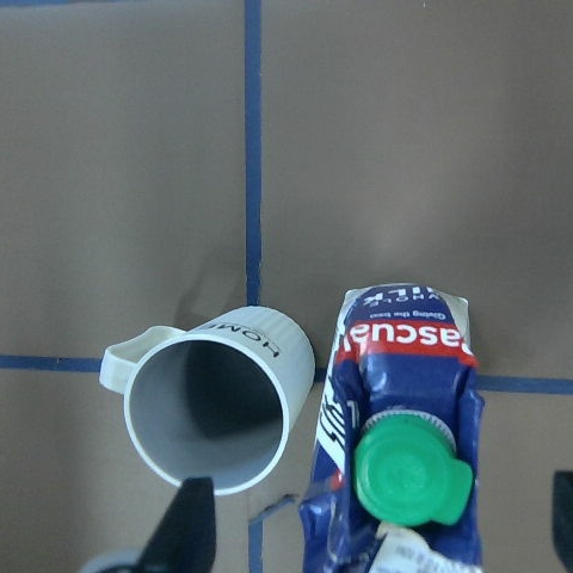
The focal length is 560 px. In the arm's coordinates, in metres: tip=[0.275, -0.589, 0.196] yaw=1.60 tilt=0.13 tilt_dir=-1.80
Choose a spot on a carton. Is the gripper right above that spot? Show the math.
Carton: at (402, 443)
Going straight down, the gripper lands at: (380, 481)
Offset right in the image ≈ 0.006 m
Offset up in the image ≈ 0.011 m
Image right, in the arm's axes = (cos(yaw), sin(yaw)) = (cos(1.60), sin(1.60)) = (-0.029, 1.000)
Image up, in the arm's axes = (-sin(yaw), cos(yaw)) = (-1.000, -0.029)
Move = offset right * image right + offset up * image up = 0.006 * (-0.029, 1.000) + 0.011 * (-1.000, -0.029) = (-0.011, 0.006) m
New position = tip + move = (0.275, -0.589) + (-0.011, 0.006) = (0.264, -0.583) m
Length of the move = sqrt((-0.011)^2 + 0.006^2) = 0.013 m
Lined up (within 0.02 m)? 0.013 < 0.02, so yes
